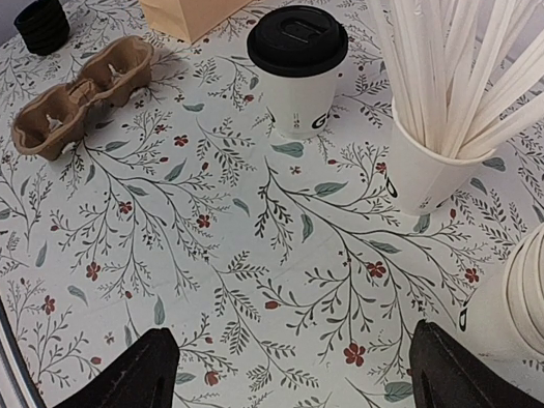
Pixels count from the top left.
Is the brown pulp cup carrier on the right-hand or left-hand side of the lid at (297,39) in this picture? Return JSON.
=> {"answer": "left"}
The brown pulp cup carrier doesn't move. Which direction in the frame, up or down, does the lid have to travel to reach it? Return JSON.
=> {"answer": "down"}
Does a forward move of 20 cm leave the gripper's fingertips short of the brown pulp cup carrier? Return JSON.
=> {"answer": true}
